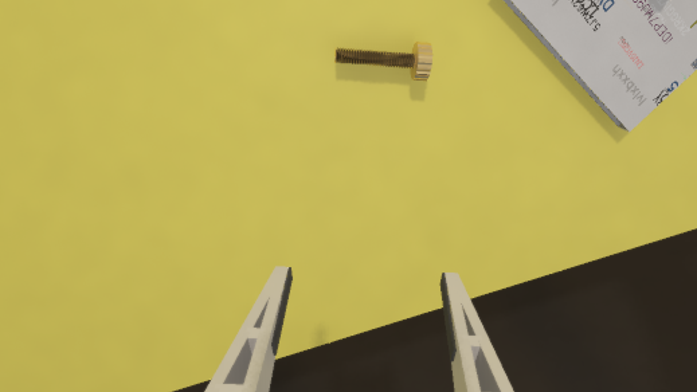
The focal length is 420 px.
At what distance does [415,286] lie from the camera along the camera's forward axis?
29.2 centimetres

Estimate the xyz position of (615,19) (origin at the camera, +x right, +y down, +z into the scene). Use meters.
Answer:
(0.139, -0.092, 0.211)

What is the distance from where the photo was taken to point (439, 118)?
24.1 centimetres

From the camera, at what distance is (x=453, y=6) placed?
0.215 m

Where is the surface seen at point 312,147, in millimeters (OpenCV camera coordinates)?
(-20, -28, 244)

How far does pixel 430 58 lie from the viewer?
0.683ft

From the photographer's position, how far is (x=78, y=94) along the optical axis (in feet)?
0.741

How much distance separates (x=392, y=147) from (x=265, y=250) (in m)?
0.104

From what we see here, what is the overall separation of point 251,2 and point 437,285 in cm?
20.9

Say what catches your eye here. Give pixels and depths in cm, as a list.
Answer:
- bolt [394,58]: 21.3 cm

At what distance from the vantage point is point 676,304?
60.5 cm

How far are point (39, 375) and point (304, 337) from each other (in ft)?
0.597

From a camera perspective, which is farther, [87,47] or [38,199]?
[38,199]

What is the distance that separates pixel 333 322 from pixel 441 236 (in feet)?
0.322

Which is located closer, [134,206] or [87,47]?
[87,47]

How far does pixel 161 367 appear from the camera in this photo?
31.0cm

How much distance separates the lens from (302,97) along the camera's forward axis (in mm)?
232
